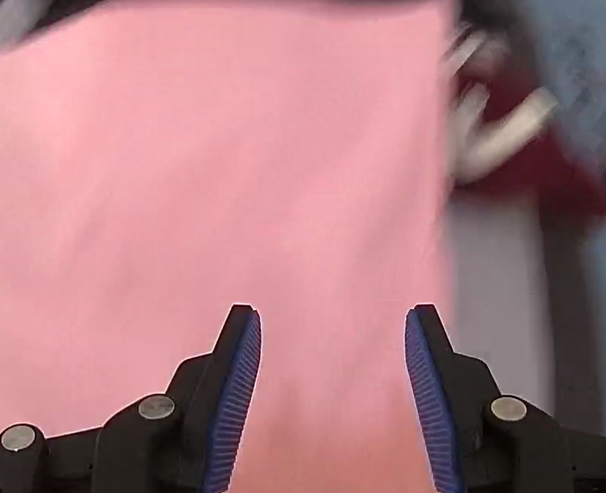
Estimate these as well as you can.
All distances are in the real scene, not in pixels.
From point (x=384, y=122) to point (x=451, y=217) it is 2.6 inches.
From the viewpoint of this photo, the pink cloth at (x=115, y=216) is 9.5 inches away.
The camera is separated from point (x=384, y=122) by 10.2 inches.
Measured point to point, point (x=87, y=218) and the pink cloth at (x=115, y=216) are 0.7 inches apart.
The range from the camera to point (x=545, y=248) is 9.7 inches.
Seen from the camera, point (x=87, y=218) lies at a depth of 9.5 inches.
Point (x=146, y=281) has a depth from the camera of 8.9 inches.
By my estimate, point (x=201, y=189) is 9.8 inches from the camera.
